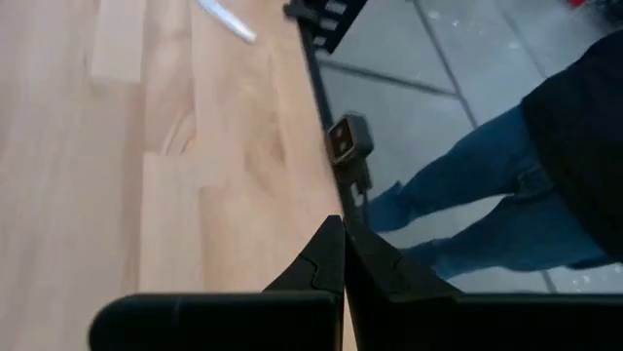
[request] I'd like the distance from the camera to the spot at column 421, row 58. [mm]
[reply] About 2386 mm
[request] I'd like the distance from the camera to the spot at column 201, row 198. [mm]
[reply] About 291 mm
[request] I'd like the distance from the camera to the spot at column 226, row 278. [mm]
[reply] About 270 mm
[request] I'd like the distance from the camera to the spot at column 216, row 279. [mm]
[reply] About 266 mm
[request] I'd like the distance from the camera to the spot at column 276, row 107. [mm]
[reply] About 383 mm
[request] I'd like the distance from the camera to the spot at column 66, row 141. [mm]
[reply] About 261 mm
